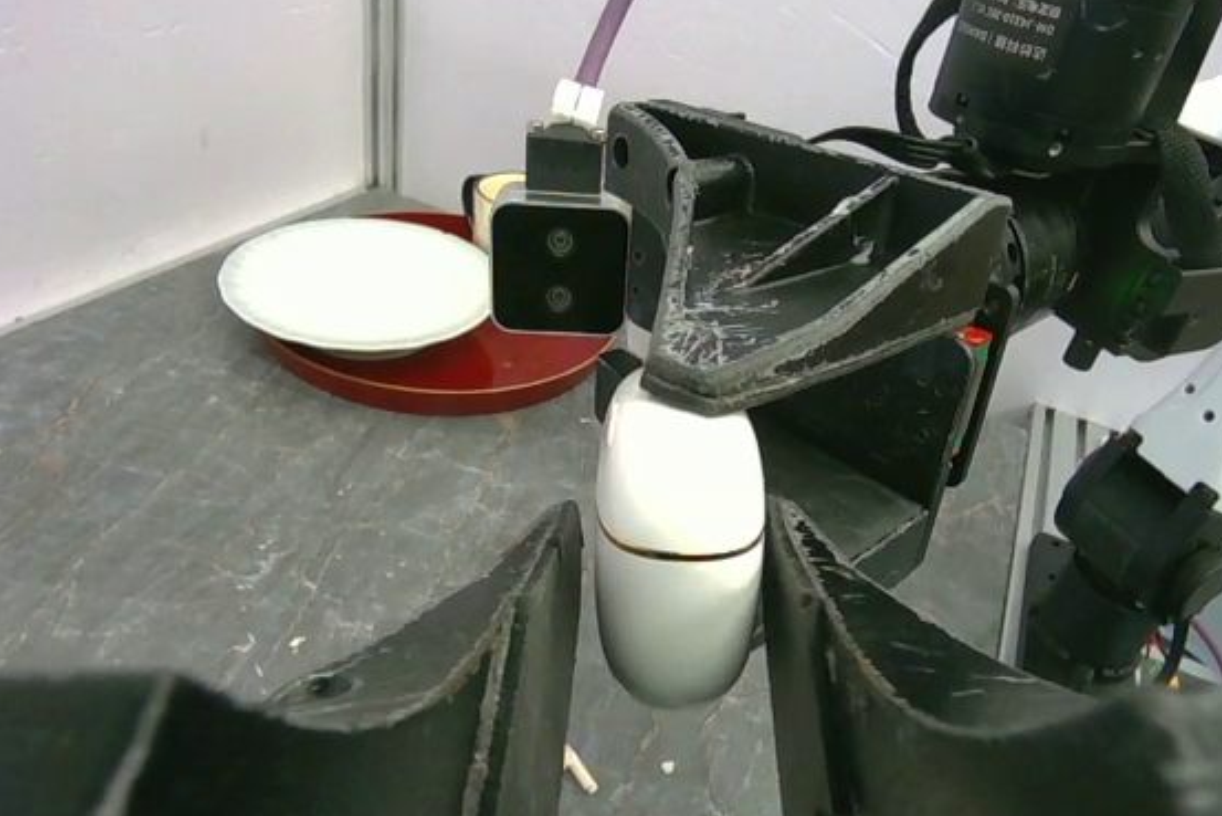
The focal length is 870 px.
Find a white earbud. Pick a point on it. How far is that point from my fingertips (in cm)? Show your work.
Where the fingertips would meet: at (672, 523), depth ~ 14.9 cm
White earbud: at (681, 472), depth ~ 11.6 cm
Ahead = object depth - fingertip depth = 11.6 - 14.9 = -3.3 cm
Right of the fingertips ~ 0.2 cm
Down from the fingertips ~ -1.1 cm
Straight-line distance = sqrt(ahead**2 + right**2 + down**2) = sqrt((-3.3)**2 + 0.2**2 + (-1.1)**2) = 3.5 cm
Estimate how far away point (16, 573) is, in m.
0.450
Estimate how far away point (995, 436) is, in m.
0.749
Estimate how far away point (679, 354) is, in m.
0.124
